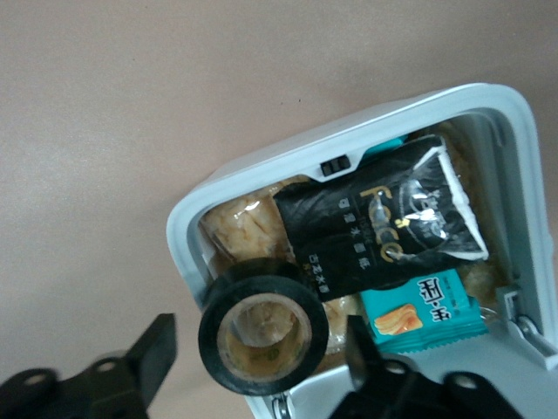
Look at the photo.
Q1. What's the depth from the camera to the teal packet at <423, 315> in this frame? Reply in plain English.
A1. Roughly 6.5 inches from the viewpoint.

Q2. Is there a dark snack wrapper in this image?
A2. Yes

